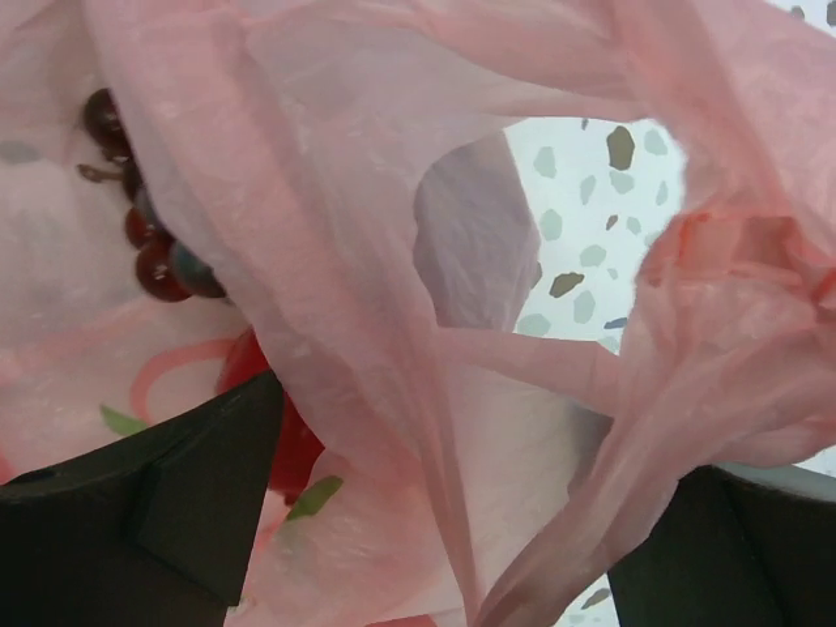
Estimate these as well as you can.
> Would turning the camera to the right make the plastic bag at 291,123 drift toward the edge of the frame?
Yes.
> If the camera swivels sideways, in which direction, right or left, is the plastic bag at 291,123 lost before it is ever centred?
Right.
